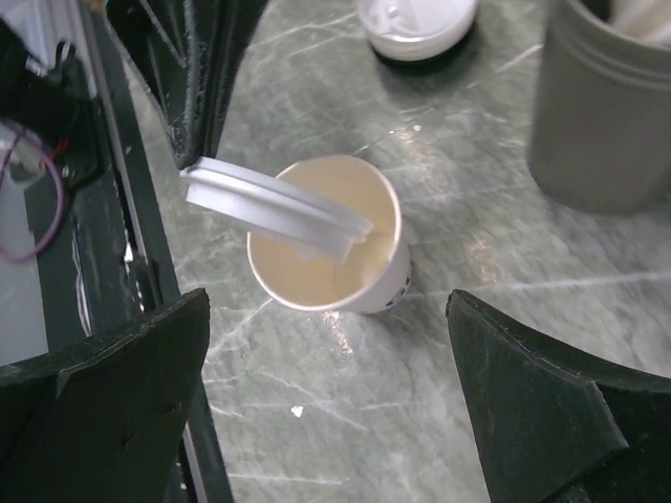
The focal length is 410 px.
Check the distance from my fingertips to the grey straw holder at x=603, y=115. (Unit: millimeters) 152
